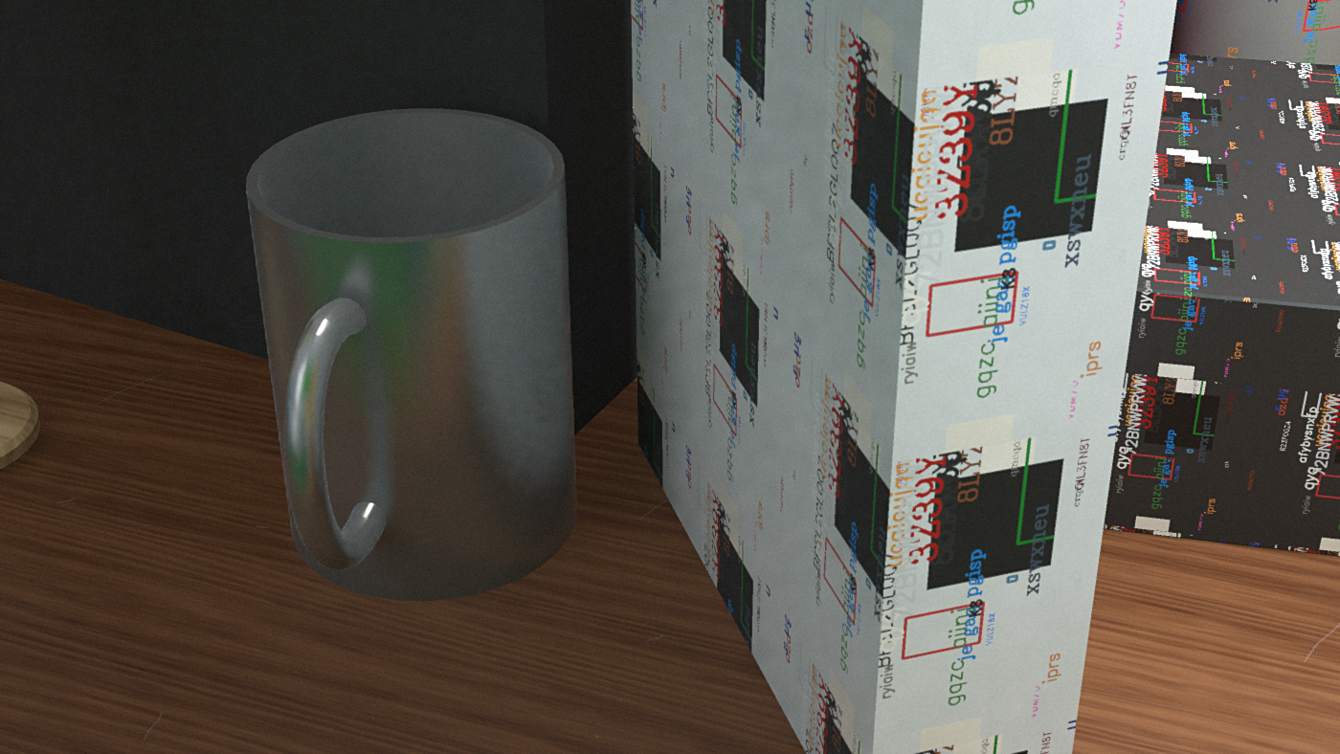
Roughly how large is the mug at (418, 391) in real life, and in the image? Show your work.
Actual size ~ 14.1 cm
Edges: (401, 109), (431, 600)
Size in pixels = sqrt((431 - 401)**2 + (600 - 109)**2) = 492 px
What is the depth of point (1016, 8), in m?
0.345
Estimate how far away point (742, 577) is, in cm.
51.2
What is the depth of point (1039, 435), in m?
0.398
